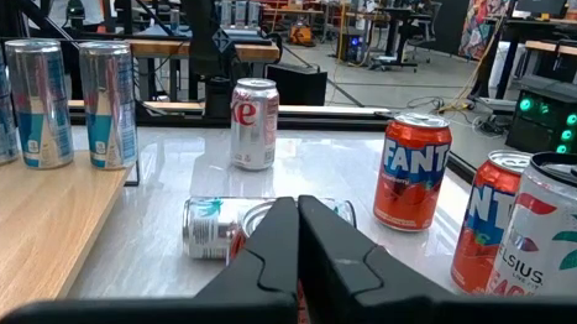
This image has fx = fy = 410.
Between the Diet Coke can at pixel (253,98) and the red Fanta can at pixel (416,150), the one that comes first in depth is the red Fanta can.
To grasp the Diet Coke can at pixel (253,98), the gripper must open about 0.062 m.
